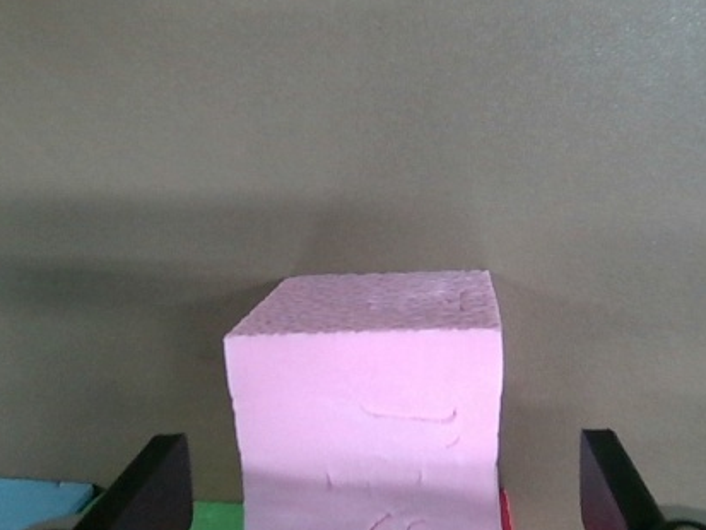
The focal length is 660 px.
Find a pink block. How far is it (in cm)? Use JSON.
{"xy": [366, 375], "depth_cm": 13.4}
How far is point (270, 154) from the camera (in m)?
0.190
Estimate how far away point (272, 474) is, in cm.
13.8
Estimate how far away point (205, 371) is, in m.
0.199
